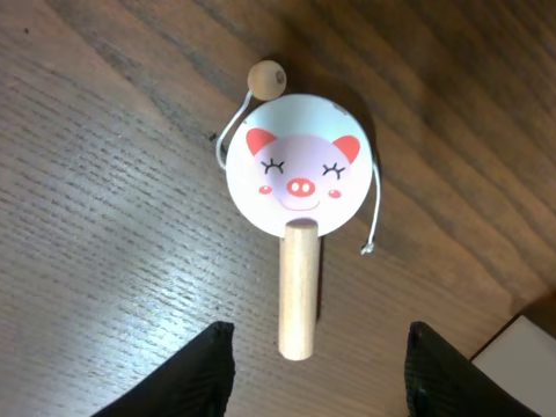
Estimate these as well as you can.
Please report the distance between the lens and the surface at (234, 261). In mm, please.
about 152 mm
Can you estimate how far the surface at (219, 30) is from the surface at (522, 308) (mm)?
about 178 mm
Let me know the depth of the surface at (35, 41). In mm, please.
about 120 mm
distance from camera to the surface at (185, 173) (mm)?
about 138 mm
